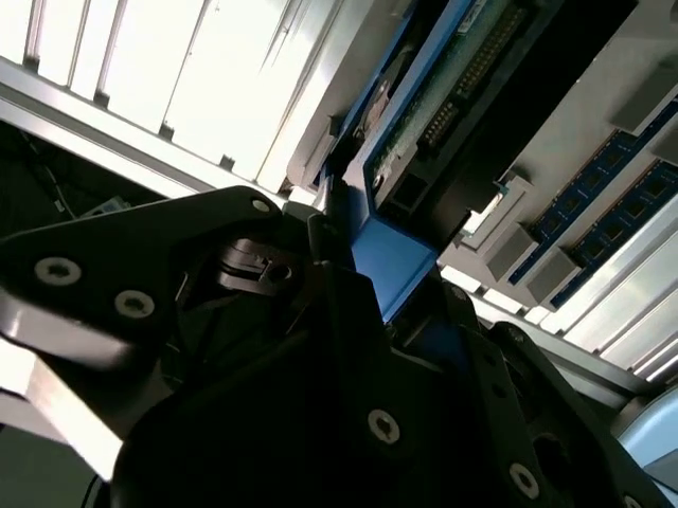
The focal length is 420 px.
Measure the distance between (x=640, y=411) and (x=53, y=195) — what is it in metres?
1.342

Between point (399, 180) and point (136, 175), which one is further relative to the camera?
point (136, 175)

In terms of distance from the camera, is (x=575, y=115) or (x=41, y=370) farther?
(x=575, y=115)

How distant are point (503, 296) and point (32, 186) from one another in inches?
50.55

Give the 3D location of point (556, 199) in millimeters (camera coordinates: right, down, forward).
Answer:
(138, -33, 262)

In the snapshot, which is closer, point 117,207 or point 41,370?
point 41,370

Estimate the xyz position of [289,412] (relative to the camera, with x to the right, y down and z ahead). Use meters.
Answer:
(-0.008, 0.026, 0.069)

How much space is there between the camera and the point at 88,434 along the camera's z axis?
6.2 cm

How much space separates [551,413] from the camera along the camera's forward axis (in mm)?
101

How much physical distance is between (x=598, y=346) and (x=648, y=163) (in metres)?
0.155

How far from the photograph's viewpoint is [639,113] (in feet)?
0.730

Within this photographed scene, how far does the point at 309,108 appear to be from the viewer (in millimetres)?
246

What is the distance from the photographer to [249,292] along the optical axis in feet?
0.361

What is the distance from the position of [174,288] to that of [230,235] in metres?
0.024

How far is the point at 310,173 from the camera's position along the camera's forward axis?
0.247 m

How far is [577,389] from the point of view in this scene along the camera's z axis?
0.353 metres

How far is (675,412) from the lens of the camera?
321 millimetres
